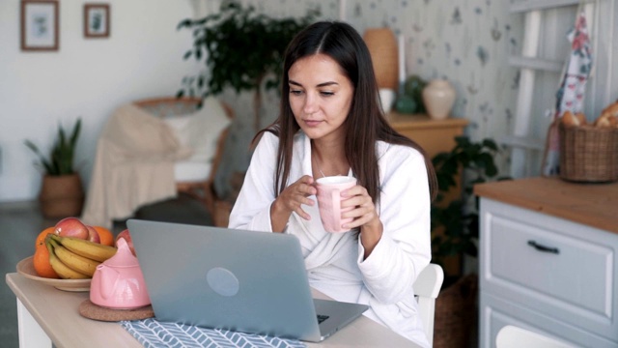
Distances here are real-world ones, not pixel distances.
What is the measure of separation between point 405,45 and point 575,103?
1356 millimetres

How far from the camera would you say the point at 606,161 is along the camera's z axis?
8.80ft

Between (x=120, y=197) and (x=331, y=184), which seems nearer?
(x=331, y=184)

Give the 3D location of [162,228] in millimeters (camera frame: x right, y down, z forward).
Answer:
(-255, 95, 1458)

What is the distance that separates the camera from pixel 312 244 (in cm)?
199

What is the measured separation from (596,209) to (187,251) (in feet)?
4.52

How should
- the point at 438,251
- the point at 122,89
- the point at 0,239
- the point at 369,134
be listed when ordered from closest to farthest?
the point at 369,134
the point at 438,251
the point at 0,239
the point at 122,89

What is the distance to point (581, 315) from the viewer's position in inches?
94.5

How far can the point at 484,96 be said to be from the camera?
3674mm

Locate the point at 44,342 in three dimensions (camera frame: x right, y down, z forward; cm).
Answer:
(-60, 38, 190)

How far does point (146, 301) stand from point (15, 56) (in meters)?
5.49

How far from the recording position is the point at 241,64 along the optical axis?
4.82 m

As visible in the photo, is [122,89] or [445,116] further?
[122,89]

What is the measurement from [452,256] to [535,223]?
90cm

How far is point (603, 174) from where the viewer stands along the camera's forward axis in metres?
2.69

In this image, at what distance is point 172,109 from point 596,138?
14.6 ft

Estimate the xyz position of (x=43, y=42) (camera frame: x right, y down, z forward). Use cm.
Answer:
(-213, -106, 671)

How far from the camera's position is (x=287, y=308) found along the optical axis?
1440 millimetres

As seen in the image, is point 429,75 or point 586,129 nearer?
point 586,129

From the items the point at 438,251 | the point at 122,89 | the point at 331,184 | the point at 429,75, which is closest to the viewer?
the point at 331,184

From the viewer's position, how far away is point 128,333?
153cm

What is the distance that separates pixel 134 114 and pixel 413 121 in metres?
3.24

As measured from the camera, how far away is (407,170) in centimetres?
195
